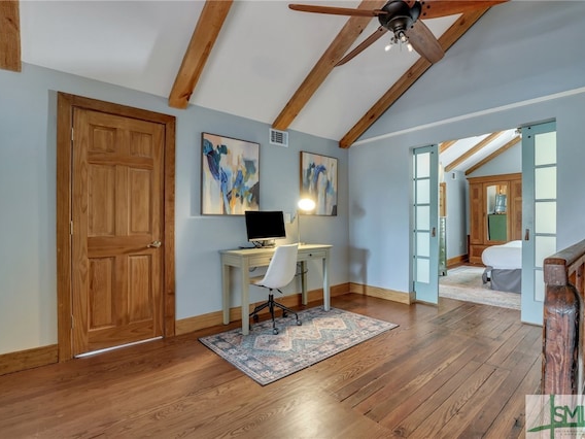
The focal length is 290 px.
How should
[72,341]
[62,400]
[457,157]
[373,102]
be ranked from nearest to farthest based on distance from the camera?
[62,400] → [72,341] → [373,102] → [457,157]

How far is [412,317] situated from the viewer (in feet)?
11.5

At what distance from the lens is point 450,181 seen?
7462mm

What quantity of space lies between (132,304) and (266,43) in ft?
9.46

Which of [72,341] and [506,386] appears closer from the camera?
[506,386]

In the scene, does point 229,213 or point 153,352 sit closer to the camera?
point 153,352

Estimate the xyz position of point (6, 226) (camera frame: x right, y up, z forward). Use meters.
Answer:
(-2.21, -0.05, 2.35)

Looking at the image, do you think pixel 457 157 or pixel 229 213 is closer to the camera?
pixel 229 213

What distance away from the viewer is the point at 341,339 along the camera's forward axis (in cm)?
288

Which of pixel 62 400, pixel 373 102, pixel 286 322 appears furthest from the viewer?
pixel 373 102

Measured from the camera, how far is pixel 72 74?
2.60 m

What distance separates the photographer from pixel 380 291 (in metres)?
4.46

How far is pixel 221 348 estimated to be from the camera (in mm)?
2736

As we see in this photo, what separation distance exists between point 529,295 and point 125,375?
4.03 metres

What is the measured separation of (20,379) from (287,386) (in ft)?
6.56

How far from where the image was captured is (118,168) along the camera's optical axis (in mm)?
2825

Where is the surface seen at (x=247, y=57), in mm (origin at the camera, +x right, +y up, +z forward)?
(-452, 1655, 3014)

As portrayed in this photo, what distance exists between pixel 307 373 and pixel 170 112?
2.82 metres

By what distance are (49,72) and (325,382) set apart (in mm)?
3323

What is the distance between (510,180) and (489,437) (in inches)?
285

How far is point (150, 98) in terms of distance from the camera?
2.99 m

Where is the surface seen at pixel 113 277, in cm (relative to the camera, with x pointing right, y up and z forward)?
(-167, -54, 281)

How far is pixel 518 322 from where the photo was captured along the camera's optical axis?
327cm
